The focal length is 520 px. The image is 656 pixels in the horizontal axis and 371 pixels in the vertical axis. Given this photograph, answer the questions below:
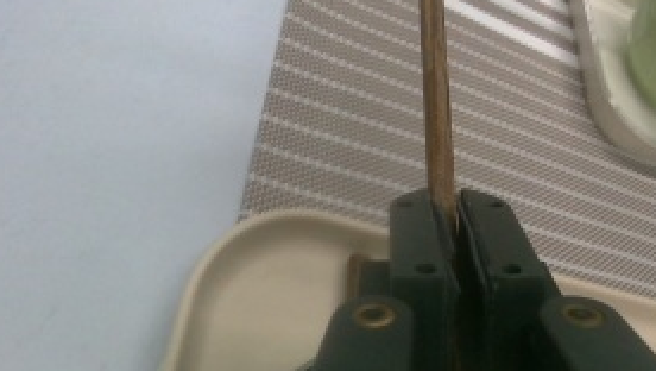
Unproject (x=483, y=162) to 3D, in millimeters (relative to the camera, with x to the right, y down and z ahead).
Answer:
(66, -10, 212)

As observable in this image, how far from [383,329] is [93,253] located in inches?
4.05

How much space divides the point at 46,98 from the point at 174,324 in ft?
0.26

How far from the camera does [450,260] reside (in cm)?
8.5

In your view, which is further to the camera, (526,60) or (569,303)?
(526,60)

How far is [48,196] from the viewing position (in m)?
0.15

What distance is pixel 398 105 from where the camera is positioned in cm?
21.0

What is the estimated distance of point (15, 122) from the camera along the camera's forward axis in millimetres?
154

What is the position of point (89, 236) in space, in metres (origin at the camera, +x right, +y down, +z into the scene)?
(-0.063, 0.014, 0.145)

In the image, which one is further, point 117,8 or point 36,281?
point 117,8

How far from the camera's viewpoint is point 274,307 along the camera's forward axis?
14.8cm

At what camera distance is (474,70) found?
0.787 ft

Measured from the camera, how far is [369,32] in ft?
0.74

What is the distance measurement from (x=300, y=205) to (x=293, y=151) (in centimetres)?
2.1

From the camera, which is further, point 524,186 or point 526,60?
point 526,60

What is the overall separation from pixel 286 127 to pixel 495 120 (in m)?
0.10

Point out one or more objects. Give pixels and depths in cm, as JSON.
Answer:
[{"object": "thin brown chopstick", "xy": [433, 70], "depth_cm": 12.0}, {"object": "striped mat", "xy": [367, 96], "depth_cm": 20.6}]

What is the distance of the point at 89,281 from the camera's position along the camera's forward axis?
13.9 cm
